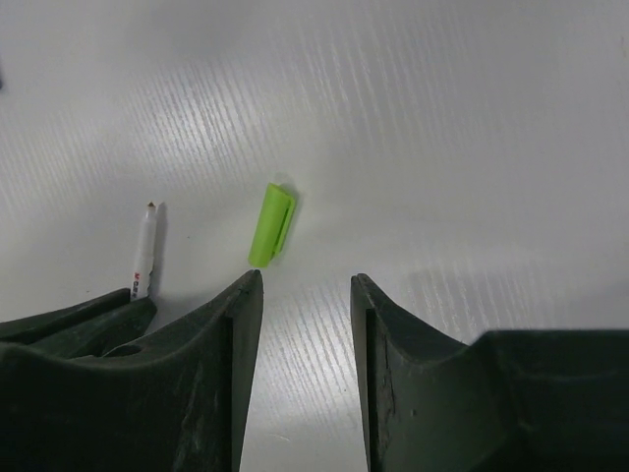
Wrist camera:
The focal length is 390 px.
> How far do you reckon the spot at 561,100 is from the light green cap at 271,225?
13.3 cm
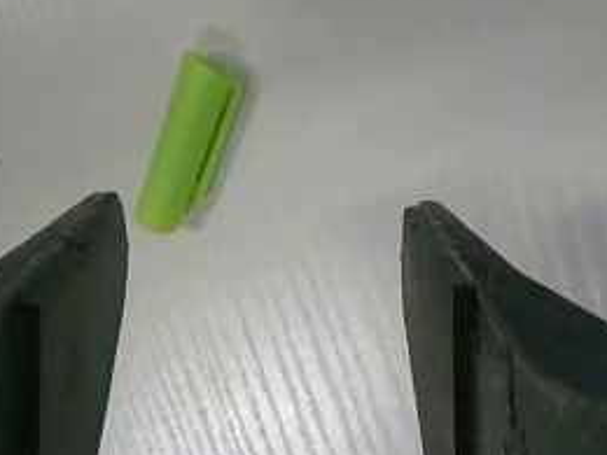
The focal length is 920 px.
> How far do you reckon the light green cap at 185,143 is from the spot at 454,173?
6.0 cm
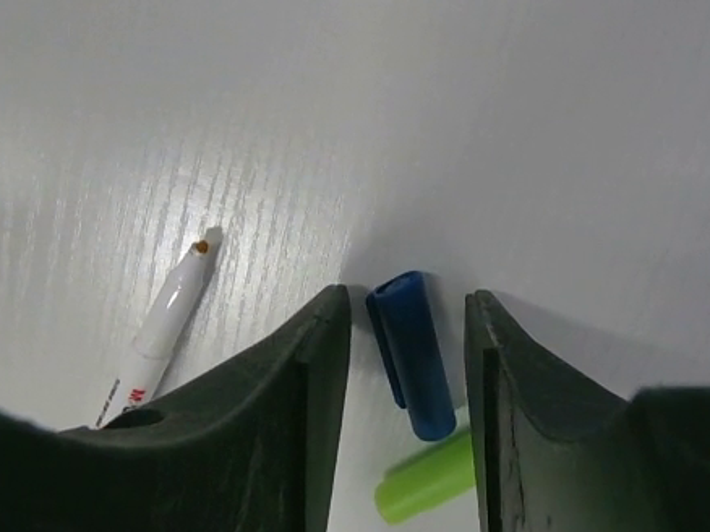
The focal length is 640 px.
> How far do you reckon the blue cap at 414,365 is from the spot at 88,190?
8.4 cm
